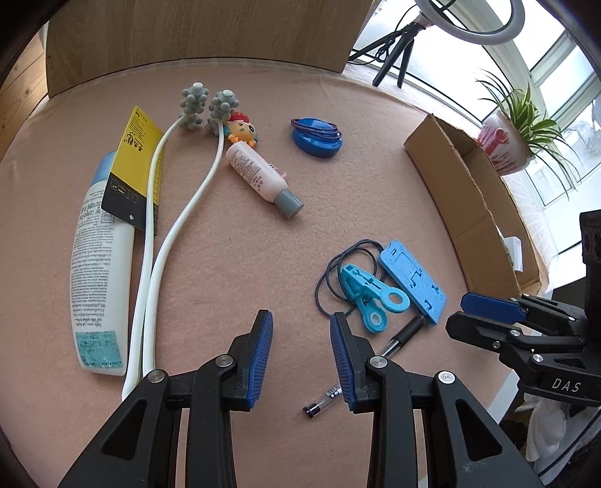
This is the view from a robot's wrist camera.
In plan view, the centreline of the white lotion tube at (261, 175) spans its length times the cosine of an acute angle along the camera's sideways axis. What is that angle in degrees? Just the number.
41
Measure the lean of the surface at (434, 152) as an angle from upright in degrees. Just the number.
4
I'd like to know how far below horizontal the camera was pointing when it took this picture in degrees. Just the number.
59
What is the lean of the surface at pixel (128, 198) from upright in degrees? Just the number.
29
